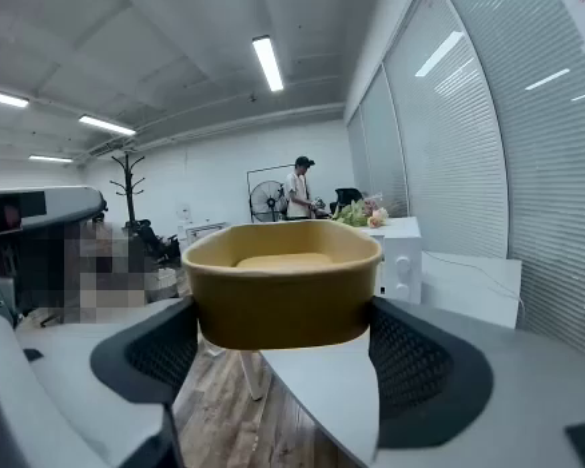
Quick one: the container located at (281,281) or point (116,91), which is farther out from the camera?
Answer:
point (116,91)
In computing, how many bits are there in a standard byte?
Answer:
Eight bits
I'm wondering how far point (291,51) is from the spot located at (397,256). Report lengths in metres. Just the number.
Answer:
4.13
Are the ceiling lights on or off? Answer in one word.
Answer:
On
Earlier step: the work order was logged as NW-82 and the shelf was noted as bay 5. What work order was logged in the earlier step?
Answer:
NW-82
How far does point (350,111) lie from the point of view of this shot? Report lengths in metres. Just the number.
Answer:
3.32
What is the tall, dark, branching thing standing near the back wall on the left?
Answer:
A coat rack
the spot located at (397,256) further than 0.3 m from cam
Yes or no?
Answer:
yes
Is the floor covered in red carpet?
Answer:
No
